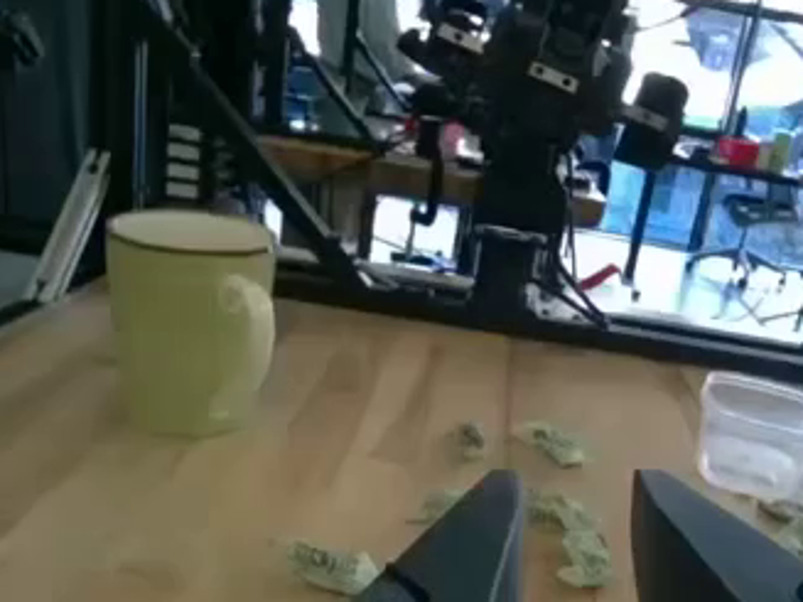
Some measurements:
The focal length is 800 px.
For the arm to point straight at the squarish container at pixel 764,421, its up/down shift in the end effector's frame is 158 millimeters down.
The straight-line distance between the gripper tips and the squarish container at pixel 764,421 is 446 millimeters.
